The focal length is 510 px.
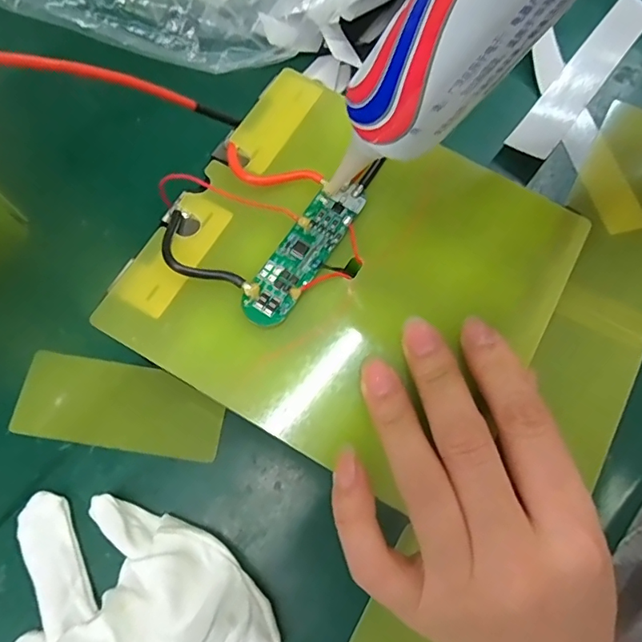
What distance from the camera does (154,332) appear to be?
181 millimetres

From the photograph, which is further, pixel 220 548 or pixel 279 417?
pixel 220 548

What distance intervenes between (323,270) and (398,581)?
0.343 ft

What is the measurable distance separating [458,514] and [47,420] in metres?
0.193

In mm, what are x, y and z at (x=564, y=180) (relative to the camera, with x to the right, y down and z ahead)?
(140, -81, 294)

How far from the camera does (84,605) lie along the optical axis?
0.211m

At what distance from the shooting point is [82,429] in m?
0.241

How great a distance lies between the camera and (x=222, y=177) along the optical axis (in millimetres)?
198

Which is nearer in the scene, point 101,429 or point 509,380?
point 509,380

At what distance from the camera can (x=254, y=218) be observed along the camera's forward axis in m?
0.194

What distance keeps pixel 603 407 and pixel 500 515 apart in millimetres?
151

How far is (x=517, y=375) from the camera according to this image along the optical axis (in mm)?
166

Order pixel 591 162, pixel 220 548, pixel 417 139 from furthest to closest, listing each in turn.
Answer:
pixel 591 162 → pixel 220 548 → pixel 417 139

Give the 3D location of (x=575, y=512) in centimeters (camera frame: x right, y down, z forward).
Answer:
(7.3, 5.5, 14.7)

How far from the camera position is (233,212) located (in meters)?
0.195

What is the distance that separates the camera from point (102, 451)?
0.240m

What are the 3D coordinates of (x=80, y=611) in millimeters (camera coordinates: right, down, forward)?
(-98, 119, 209)

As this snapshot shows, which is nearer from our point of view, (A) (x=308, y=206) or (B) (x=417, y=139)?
(B) (x=417, y=139)

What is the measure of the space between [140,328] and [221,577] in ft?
0.344

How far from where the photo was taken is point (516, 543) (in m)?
0.145

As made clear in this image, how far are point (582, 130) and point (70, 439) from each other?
1.072ft

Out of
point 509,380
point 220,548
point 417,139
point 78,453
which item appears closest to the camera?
point 417,139

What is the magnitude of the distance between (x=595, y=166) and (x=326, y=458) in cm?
23.9
